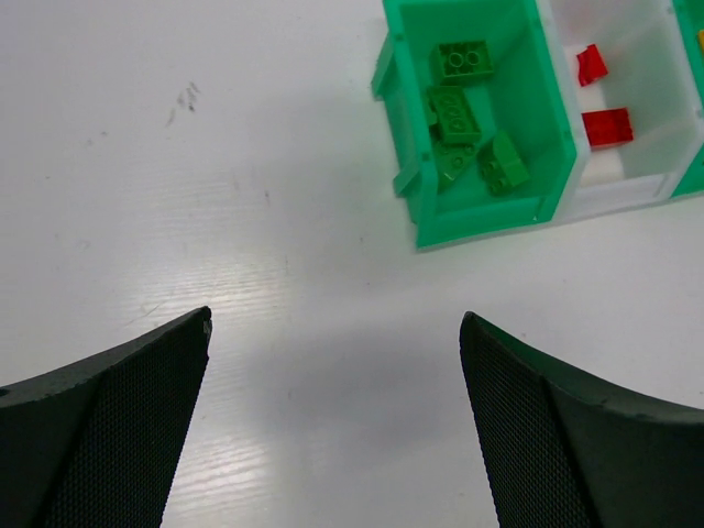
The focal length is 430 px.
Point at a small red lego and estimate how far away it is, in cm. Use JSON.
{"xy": [592, 66], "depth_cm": 40.0}
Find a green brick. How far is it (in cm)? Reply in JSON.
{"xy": [458, 63], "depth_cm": 37.6}
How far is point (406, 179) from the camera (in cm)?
33.7
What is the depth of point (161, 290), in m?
0.334
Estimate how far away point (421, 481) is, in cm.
34.6
